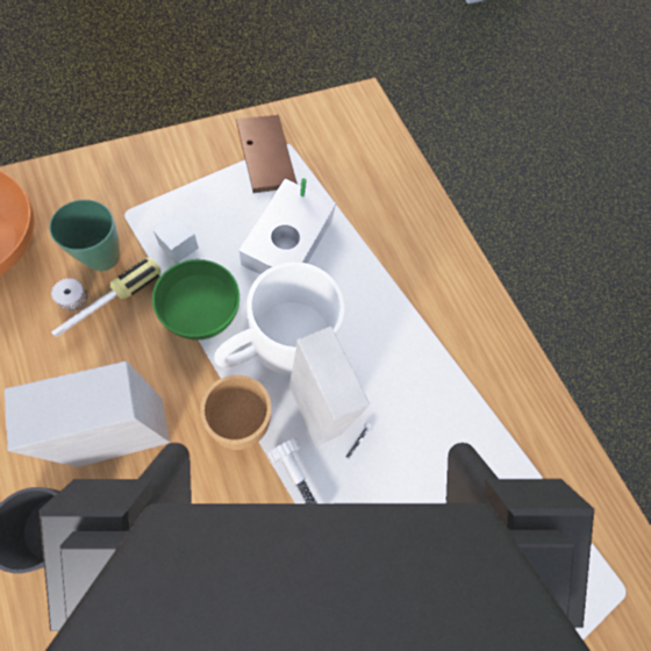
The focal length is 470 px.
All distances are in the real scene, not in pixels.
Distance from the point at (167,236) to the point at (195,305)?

Approximately 7 cm.

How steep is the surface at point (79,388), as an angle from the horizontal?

Approximately 0°.

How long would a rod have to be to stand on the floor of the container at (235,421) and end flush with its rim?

Approximately 4 cm.

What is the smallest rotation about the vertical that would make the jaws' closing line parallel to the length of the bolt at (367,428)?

Approximately 54°.

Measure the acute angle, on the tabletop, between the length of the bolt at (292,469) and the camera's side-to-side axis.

Approximately 60°.

